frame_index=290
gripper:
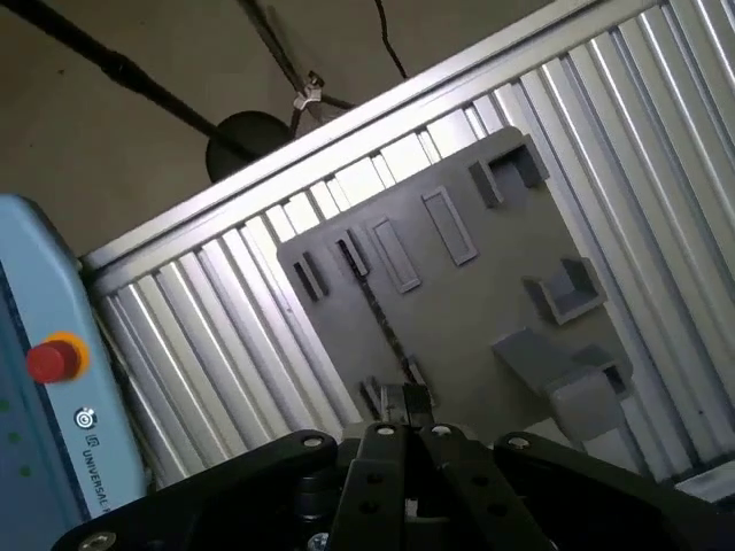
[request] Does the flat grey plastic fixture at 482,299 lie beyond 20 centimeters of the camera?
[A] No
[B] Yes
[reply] B
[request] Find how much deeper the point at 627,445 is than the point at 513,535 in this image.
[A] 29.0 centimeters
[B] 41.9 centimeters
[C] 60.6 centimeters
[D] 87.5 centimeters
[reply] A
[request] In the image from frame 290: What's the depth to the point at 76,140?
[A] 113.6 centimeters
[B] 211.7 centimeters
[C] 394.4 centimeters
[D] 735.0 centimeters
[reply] A
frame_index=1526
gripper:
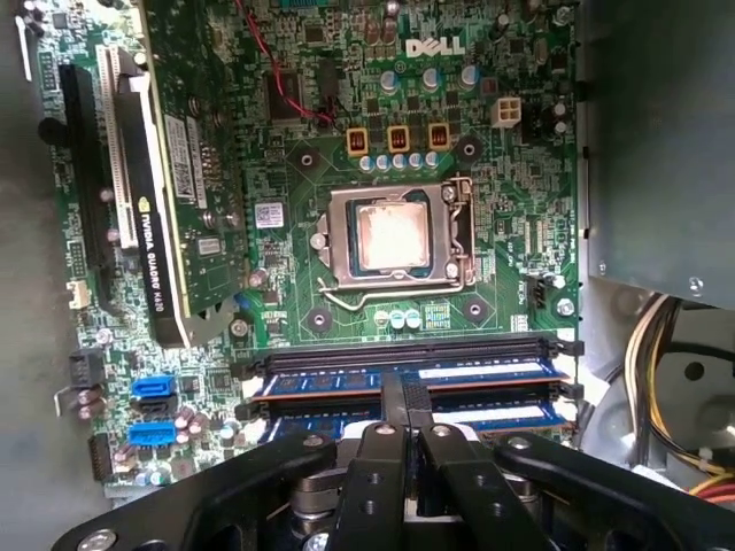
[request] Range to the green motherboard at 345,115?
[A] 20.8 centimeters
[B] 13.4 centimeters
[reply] A
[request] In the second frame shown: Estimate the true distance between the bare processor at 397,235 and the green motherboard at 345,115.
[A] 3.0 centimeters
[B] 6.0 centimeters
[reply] B
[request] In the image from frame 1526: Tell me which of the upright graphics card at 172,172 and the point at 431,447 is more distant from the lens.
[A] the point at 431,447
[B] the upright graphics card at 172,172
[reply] B
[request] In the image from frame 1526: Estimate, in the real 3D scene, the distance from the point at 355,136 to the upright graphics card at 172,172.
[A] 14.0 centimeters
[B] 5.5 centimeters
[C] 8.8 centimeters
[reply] C
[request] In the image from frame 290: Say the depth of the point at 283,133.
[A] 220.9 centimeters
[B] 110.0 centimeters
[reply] B
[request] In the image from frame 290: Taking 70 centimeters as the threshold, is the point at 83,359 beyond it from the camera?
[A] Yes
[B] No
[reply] B
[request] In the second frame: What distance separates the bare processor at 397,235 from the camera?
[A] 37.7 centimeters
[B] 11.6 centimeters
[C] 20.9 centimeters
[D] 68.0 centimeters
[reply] C
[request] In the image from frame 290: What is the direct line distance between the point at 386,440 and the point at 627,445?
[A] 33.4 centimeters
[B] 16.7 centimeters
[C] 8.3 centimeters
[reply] A
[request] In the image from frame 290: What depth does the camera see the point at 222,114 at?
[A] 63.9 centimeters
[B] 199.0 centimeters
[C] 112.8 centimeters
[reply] C
